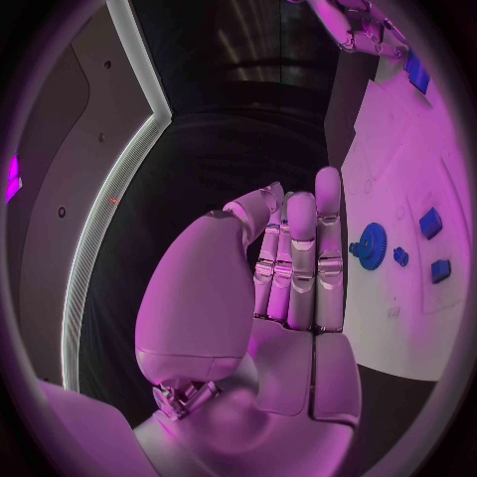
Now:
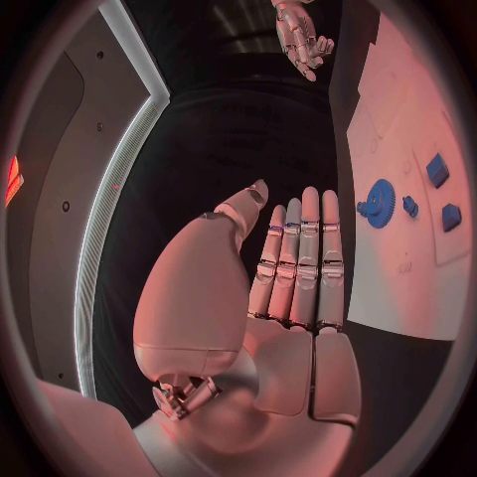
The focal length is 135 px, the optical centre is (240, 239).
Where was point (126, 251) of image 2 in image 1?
[119, 267]
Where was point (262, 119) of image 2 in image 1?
[260, 148]
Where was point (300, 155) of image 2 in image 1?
[295, 185]
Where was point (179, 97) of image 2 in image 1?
[180, 119]
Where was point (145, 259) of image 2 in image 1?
[137, 278]
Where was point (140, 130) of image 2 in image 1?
[140, 146]
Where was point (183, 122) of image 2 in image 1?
[182, 144]
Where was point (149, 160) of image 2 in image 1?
[147, 178]
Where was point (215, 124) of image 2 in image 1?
[213, 149]
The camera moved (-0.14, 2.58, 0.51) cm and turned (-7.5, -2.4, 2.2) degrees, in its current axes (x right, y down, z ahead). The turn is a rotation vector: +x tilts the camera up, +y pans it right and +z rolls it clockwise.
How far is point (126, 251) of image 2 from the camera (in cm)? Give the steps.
Match in image 1: (119, 267)
Lens distortion: too large to triangulate
Depth by eye ≈ 84.6 cm
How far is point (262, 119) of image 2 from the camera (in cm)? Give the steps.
Match in image 1: (260, 148)
Lens distortion: too large to triangulate
Depth by eye ≈ 76.9 cm
